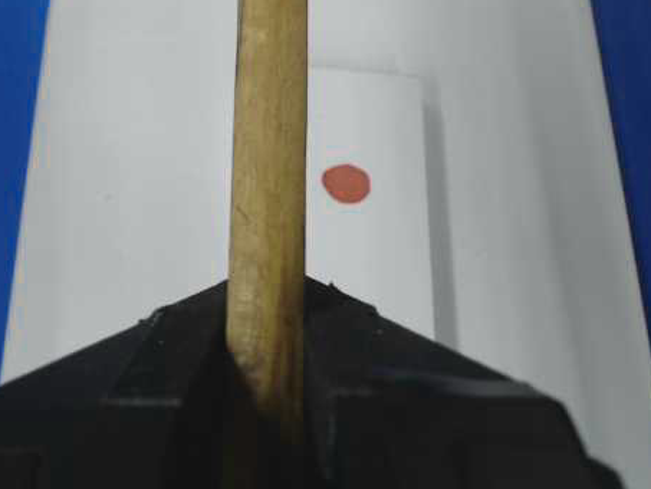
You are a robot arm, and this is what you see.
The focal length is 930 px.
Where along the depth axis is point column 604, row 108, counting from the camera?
Roughly 384 mm.

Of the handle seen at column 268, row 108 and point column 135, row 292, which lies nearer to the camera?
The handle seen at column 268, row 108.

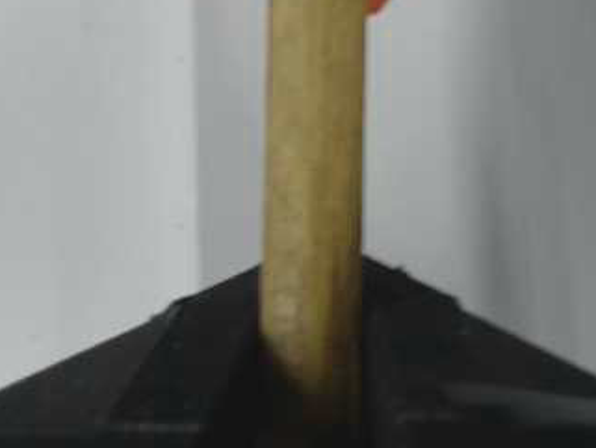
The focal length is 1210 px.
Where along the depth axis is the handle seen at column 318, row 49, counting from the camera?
Roughly 126 mm.

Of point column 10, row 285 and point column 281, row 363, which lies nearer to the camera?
Point column 281, row 363.

